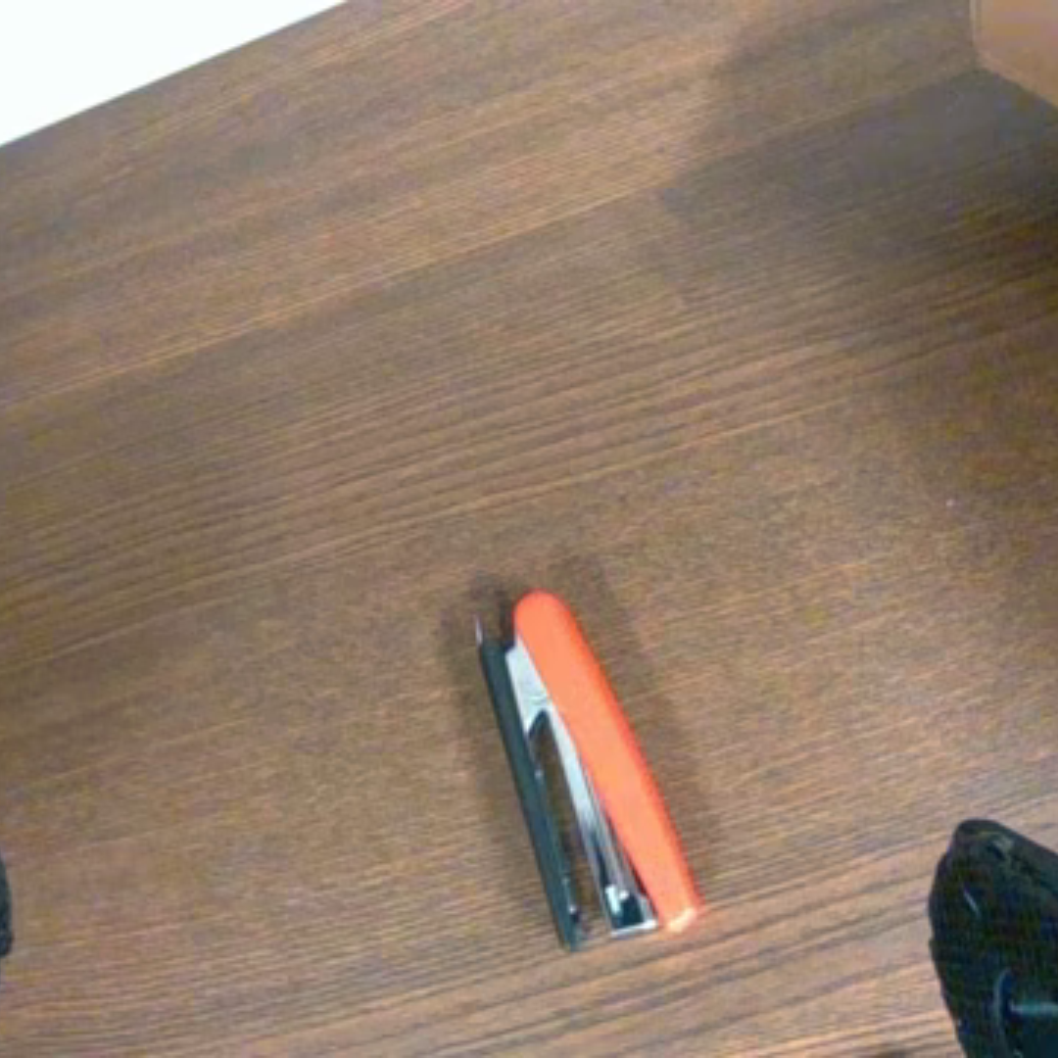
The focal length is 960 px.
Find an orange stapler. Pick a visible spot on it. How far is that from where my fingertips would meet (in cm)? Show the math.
Where the fingertips would meet: pixel (468, 870), depth: about 9.5 cm
Orange stapler: pixel (565, 724), depth: about 27.9 cm
Ahead = object depth - fingertip depth = 27.9 - 9.5 = 18.4 cm
Right of the fingertips: about 2.7 cm
Down from the fingertips: about 2.2 cm
Total distance = sqrt(ahead^2 + right^2 + down^2) = sqrt(18.4^2 + 2.7^2 + 2.2^2) = 18.7 cm
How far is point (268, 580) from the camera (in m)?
0.34
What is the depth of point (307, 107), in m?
0.40
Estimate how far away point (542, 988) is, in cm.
28.0
